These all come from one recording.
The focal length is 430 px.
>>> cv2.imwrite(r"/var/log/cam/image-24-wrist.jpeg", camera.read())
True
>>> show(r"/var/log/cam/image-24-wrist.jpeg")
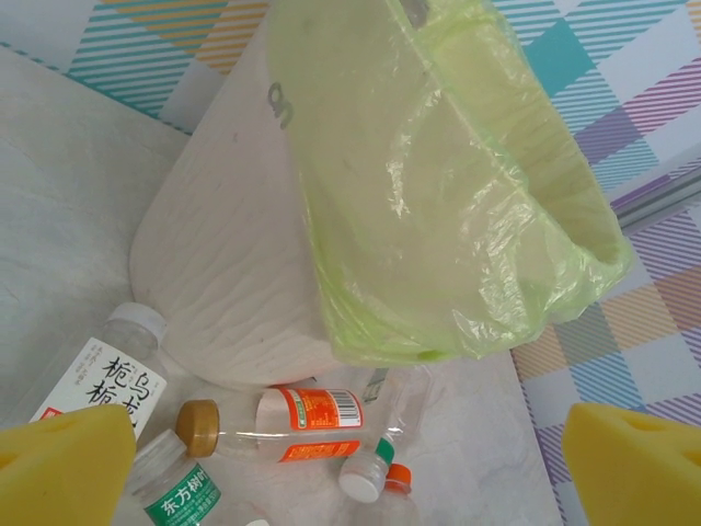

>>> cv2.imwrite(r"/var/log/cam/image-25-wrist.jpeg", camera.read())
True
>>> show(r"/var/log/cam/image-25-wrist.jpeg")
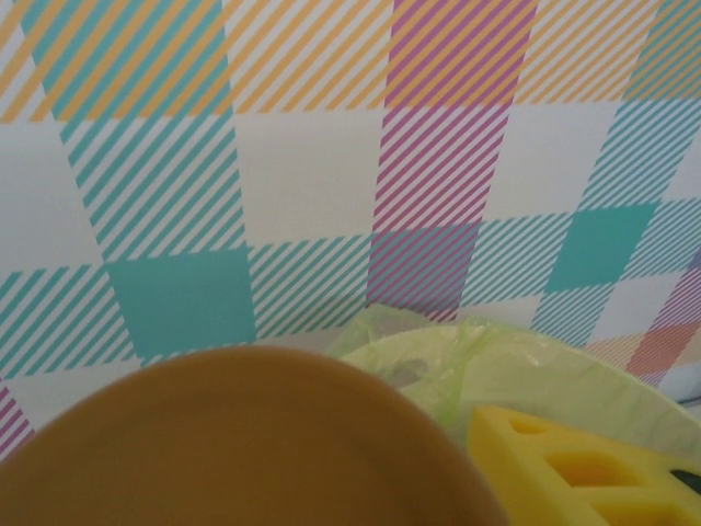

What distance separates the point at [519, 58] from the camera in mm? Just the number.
258
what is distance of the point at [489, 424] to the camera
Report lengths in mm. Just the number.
78
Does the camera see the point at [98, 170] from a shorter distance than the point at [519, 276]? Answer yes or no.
Yes.
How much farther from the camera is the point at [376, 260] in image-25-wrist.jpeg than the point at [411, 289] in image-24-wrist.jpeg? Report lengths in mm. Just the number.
127
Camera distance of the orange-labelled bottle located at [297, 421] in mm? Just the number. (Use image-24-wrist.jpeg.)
336
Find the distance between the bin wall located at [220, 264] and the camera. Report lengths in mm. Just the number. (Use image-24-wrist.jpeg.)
263
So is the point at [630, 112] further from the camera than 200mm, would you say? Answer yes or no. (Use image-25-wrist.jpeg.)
Yes.
